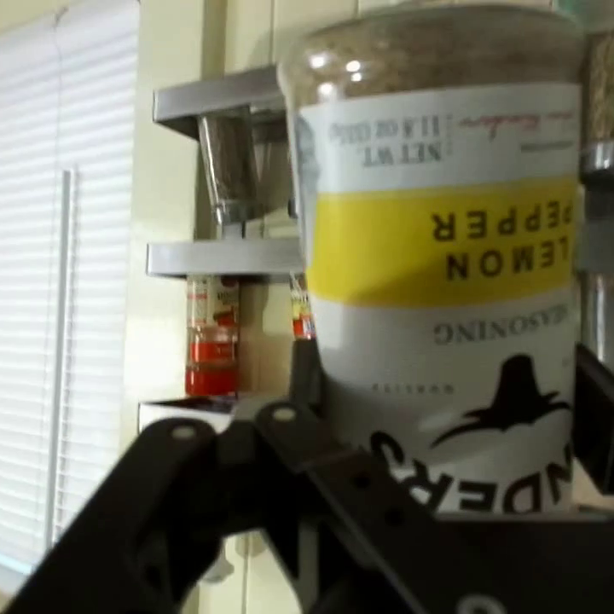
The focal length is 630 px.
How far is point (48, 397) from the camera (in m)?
0.806
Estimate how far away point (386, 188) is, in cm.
12.1
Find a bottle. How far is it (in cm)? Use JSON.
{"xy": [444, 247], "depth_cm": 12.1}
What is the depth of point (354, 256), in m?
0.128
